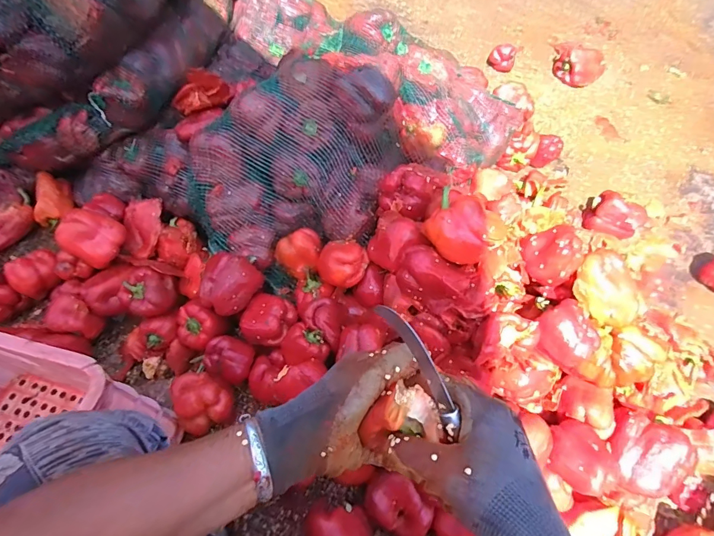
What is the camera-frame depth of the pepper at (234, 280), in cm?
71.8
